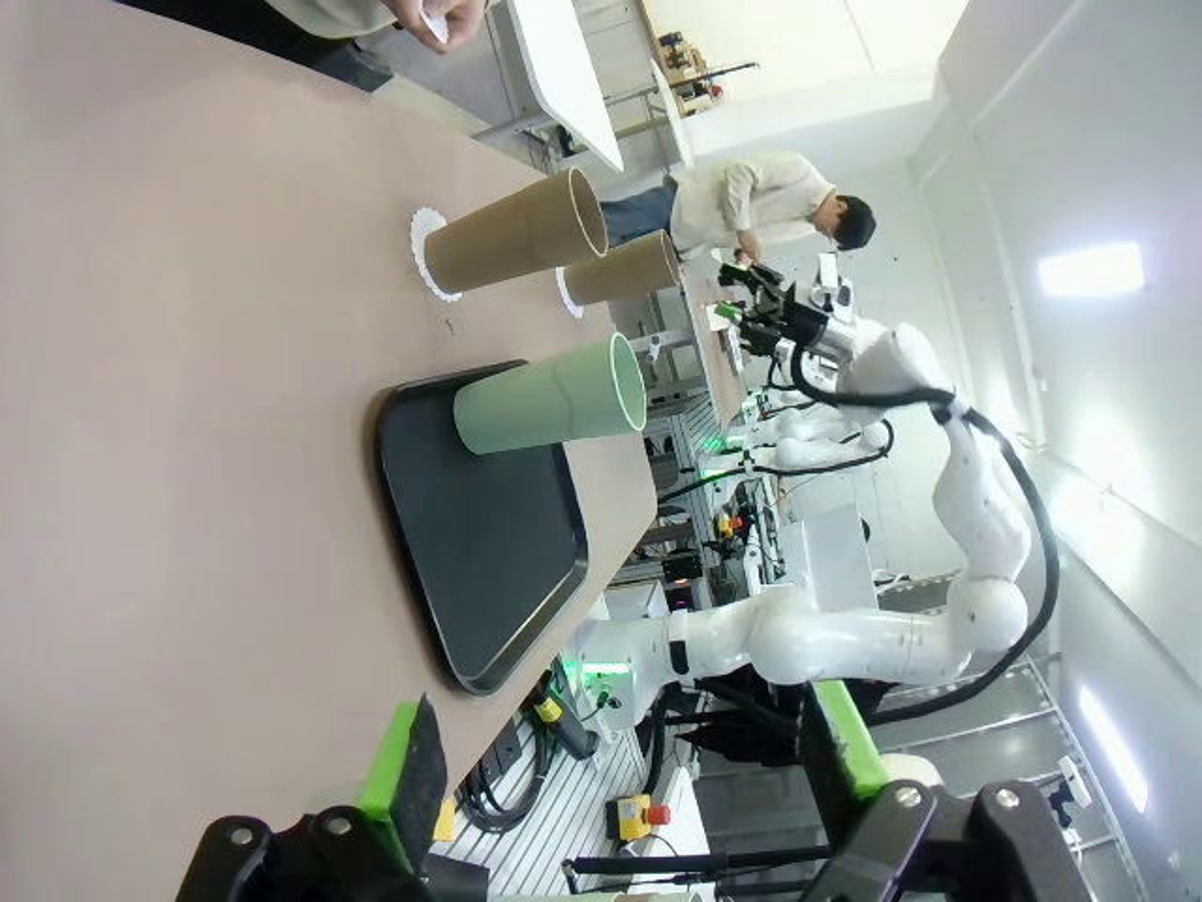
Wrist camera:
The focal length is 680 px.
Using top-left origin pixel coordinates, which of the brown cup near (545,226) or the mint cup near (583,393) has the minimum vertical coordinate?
The brown cup.
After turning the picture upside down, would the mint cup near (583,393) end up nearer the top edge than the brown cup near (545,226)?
Yes.
